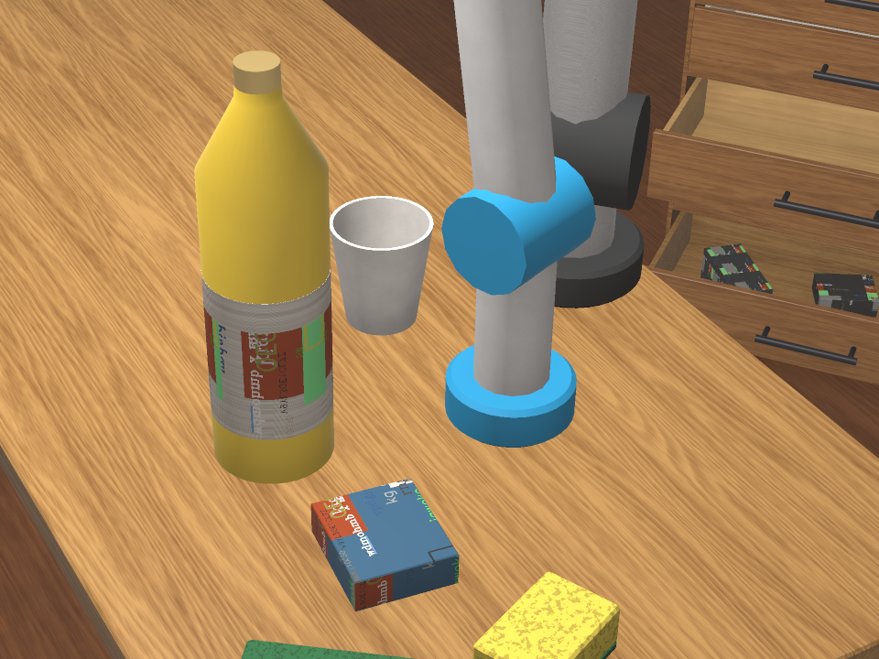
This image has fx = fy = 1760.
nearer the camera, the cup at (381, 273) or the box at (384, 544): the box
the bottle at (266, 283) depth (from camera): 3.8 ft
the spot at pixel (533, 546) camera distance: 4.0 ft
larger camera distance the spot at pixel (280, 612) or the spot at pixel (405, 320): the spot at pixel (405, 320)
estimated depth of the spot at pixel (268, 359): 3.9 ft
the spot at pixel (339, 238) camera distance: 4.5 ft
